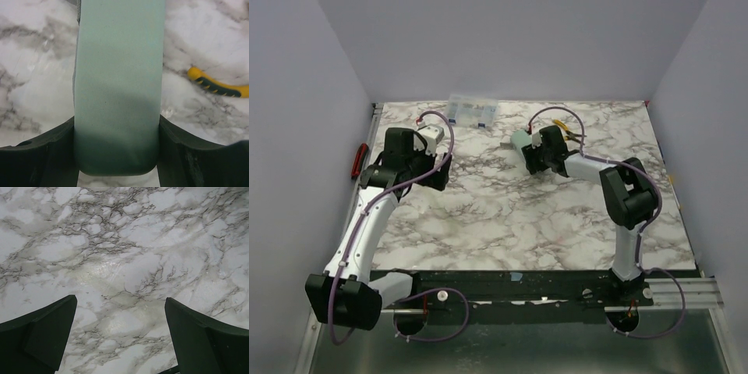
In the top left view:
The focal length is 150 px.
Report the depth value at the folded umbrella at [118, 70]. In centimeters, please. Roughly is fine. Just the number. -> 10
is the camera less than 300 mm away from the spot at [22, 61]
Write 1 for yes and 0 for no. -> 1
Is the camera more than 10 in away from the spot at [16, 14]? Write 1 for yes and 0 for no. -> 0
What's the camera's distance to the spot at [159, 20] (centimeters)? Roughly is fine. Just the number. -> 11
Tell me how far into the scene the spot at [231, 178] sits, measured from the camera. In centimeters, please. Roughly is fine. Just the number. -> 4
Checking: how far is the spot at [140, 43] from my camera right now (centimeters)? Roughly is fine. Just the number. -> 10
